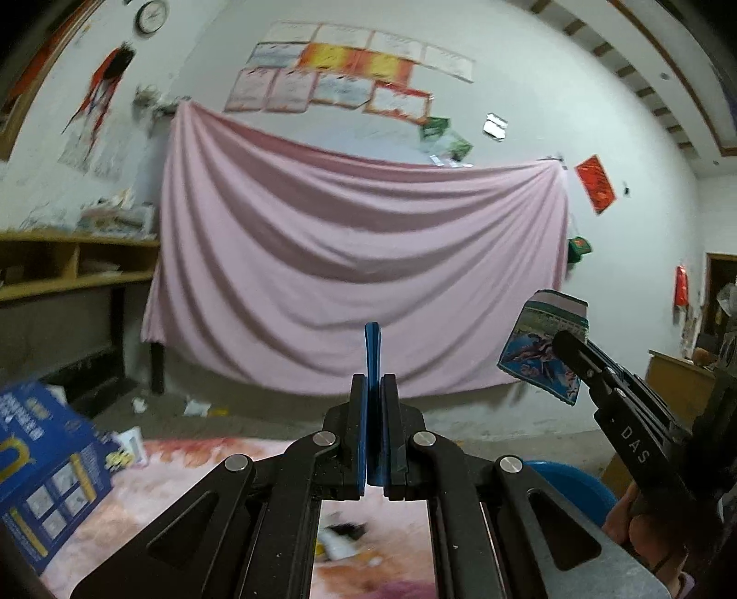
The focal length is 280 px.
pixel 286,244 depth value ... 982 mm.
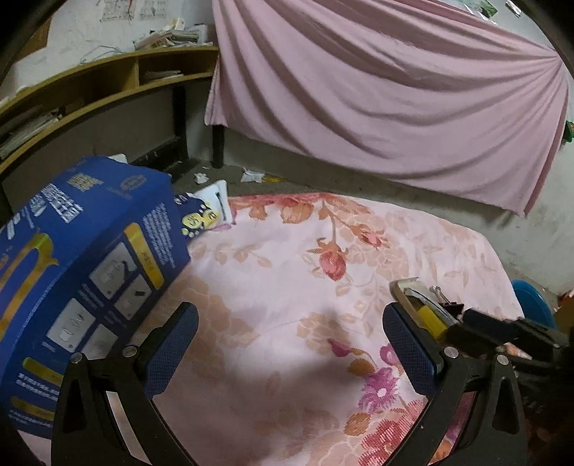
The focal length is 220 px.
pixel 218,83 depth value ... 761 mm.
